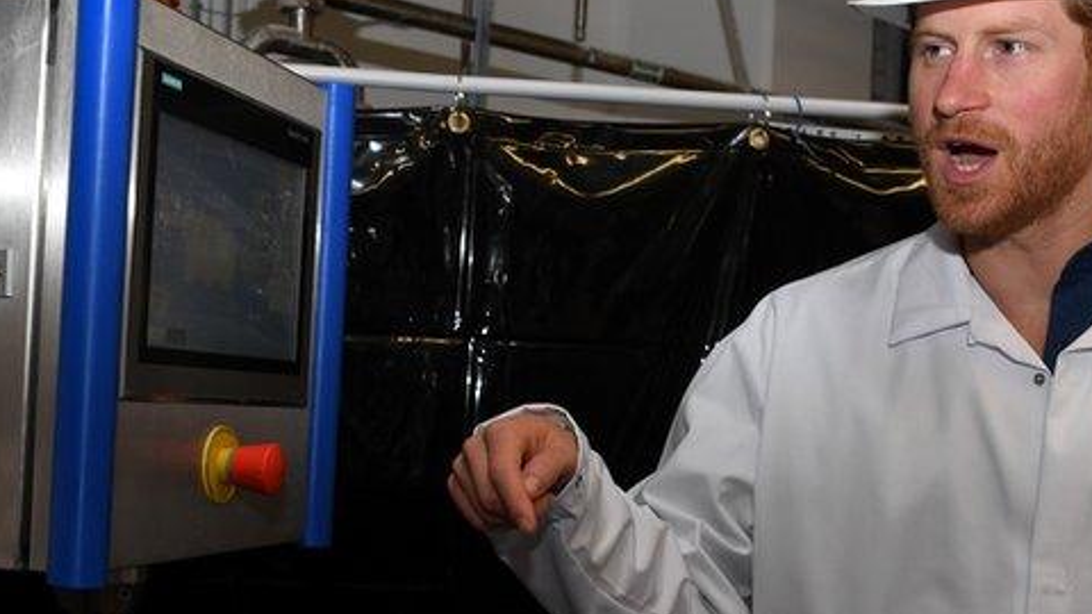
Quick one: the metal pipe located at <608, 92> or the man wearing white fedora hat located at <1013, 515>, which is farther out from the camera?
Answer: the metal pipe
